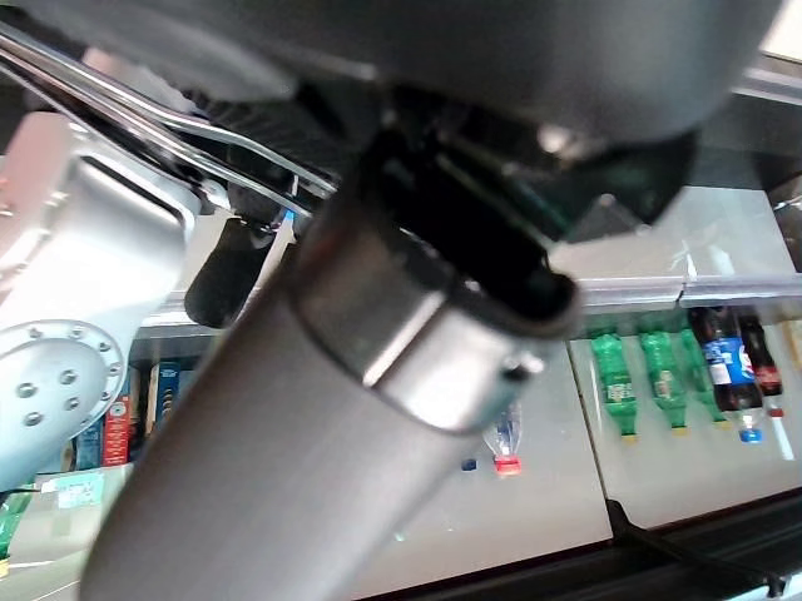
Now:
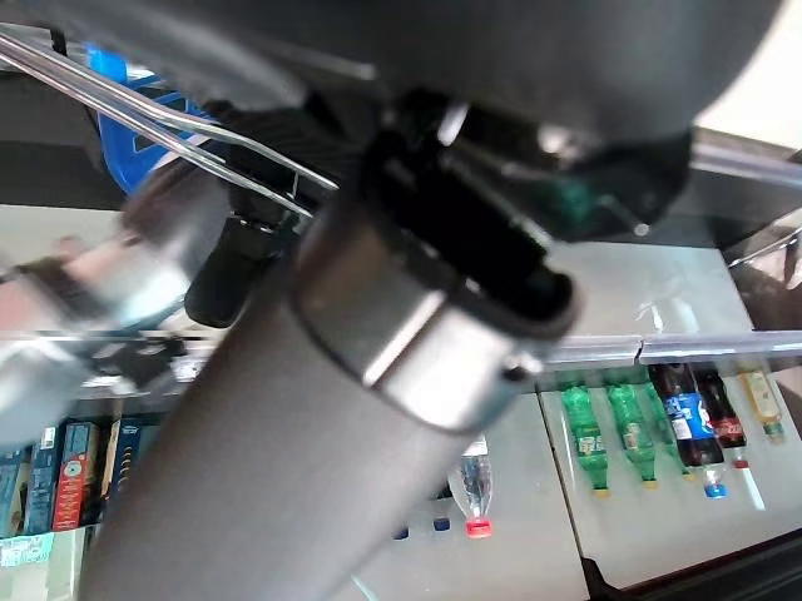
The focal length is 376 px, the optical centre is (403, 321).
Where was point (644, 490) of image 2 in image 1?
[674, 436]
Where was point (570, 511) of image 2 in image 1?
[596, 455]
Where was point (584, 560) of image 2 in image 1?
[608, 501]
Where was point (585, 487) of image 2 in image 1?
[613, 433]
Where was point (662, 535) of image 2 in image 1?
[689, 480]
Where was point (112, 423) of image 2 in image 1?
[151, 367]
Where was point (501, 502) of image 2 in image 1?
[529, 445]
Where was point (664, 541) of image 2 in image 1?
[691, 486]
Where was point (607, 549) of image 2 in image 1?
[632, 491]
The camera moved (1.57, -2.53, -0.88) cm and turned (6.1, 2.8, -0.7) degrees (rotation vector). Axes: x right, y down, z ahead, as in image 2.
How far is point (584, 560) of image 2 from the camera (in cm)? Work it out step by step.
Same point in image 1: (608, 501)
Lens distortion: small
With the camera's turn undone = (608, 501) rotated by (-6.1, -2.8, 0.7) degrees = (593, 550)
Parallax in y = 550 - 560 = -10 px
Pixels from centre = 550 - 321 = 229 px
Depth = (focal length * move down - pixels from centre * move ahead) / parallax = (376 * (-2.53) - 229 * (-0.88)) / (-10) = (-951.28 - (-201.52)) / (-10) = -749.76 / (-10) = 75.0 cm
